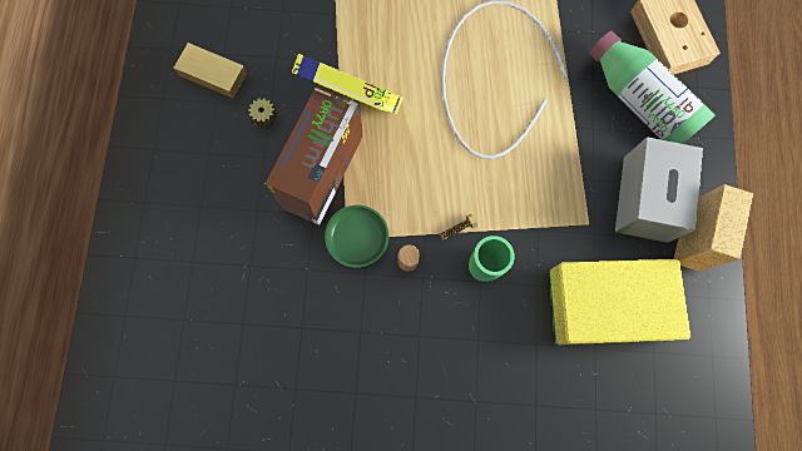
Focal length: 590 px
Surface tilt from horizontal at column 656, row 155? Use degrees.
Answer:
0
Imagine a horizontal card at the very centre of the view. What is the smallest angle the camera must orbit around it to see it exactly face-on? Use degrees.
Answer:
13
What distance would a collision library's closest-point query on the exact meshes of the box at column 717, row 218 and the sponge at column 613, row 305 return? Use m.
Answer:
0.014
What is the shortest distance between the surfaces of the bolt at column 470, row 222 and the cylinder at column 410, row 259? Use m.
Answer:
0.029
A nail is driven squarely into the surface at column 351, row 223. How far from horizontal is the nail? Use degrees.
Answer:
90
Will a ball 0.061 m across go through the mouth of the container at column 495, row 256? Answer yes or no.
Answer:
No.
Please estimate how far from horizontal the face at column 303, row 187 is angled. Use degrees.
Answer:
0
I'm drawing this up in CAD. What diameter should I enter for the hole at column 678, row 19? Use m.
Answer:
0.019
